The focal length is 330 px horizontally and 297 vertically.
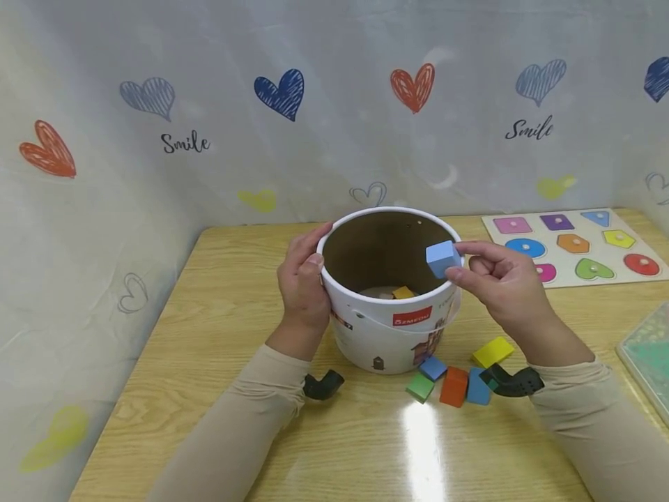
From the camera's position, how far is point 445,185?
0.66 meters

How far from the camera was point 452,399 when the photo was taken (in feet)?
1.46

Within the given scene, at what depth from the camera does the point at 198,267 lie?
0.70m

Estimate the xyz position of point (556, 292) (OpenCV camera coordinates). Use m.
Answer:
(0.398, 0.082, 0.553)

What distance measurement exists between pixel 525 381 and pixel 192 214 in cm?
67.6

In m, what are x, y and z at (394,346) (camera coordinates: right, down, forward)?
(0.077, 0.136, 0.416)

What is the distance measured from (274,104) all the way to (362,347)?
437mm

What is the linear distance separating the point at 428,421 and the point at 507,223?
466 mm

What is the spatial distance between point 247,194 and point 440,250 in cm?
47.8

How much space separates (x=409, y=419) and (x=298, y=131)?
0.53m

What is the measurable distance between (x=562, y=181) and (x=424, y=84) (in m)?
0.37

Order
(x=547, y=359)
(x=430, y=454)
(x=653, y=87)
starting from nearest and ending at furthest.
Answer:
(x=547, y=359) → (x=430, y=454) → (x=653, y=87)

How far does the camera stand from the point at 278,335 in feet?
1.32

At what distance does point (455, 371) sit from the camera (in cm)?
46.2

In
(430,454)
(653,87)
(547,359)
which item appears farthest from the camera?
(653,87)

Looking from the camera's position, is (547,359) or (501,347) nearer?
(547,359)

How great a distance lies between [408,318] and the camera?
0.36m

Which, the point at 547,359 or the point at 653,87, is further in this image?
the point at 653,87

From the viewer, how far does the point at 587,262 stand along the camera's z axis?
577 millimetres

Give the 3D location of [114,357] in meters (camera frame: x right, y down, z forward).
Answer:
(-0.323, 0.175, 0.526)

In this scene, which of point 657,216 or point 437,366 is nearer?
point 437,366

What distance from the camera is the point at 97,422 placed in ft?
1.61

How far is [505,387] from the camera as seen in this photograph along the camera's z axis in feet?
1.13
